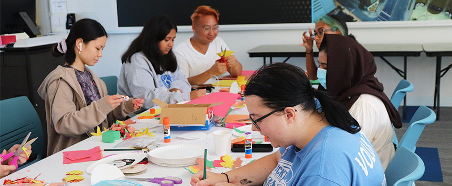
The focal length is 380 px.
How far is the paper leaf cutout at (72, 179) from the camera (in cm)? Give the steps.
Edge pixels: (62, 178), (84, 178)
Actual span ≈ 7.7 cm
Span in the image = 84 - 62 = 22 px
Depth = focal length * actual span / span in the image = 380 * 7.7 / 22 = 133.0 cm
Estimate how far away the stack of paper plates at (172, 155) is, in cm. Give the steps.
Edge pixels: (147, 155), (204, 155)
Actual span ≈ 23.0 cm
Span in the image = 204 - 147 = 57 px
Depth = focal length * actual span / span in the image = 380 * 23.0 / 57 = 153.3 cm
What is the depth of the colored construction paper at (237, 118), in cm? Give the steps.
Edge pixels: (225, 119), (249, 117)
Actual span ≈ 13.5 cm
Span in the image = sqrt((249 - 225)^2 + (119 - 117)^2) = 24 px
Depth = focal length * actual span / span in the image = 380 * 13.5 / 24 = 213.8 cm
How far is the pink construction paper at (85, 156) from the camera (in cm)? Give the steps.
Edge pixels: (63, 158), (101, 152)
Actual span ≈ 16.4 cm
Span in the image = sqrt((101 - 63)^2 + (158 - 152)^2) = 38 px
Depth = focal length * actual span / span in the image = 380 * 16.4 / 38 = 164.0 cm
